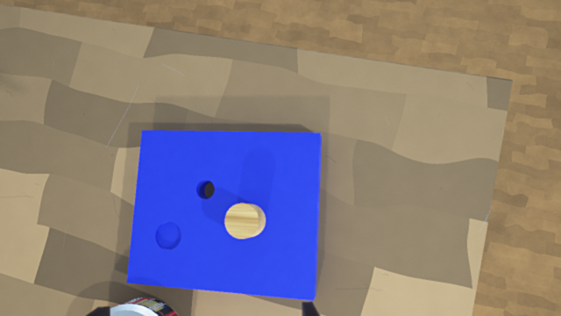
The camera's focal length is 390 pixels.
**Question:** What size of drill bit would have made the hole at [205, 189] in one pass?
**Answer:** approximately 1.8 centimetres

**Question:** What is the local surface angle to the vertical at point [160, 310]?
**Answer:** approximately 0 degrees

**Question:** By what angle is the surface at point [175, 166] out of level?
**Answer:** approximately 0 degrees

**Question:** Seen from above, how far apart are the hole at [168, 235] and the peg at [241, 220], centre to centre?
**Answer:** approximately 7.7 centimetres

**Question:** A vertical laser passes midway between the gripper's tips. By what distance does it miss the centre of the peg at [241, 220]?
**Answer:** approximately 4.7 centimetres

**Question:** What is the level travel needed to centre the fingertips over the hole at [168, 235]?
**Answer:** approximately 11.6 centimetres

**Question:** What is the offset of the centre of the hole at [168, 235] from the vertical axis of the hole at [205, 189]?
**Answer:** approximately 5.4 centimetres

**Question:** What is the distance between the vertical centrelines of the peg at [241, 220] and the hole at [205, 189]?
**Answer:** approximately 5.0 centimetres

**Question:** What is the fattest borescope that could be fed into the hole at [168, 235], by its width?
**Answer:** approximately 2.5 centimetres

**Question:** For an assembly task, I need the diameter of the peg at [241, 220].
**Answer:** approximately 2.8 centimetres

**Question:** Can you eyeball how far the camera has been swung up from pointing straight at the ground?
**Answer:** approximately 13 degrees

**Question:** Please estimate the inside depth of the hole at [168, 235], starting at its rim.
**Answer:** approximately 0.4 centimetres

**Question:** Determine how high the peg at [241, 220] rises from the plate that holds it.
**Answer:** approximately 2.6 centimetres

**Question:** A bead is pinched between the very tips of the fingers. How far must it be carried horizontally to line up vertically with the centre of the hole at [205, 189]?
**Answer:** approximately 9.6 centimetres

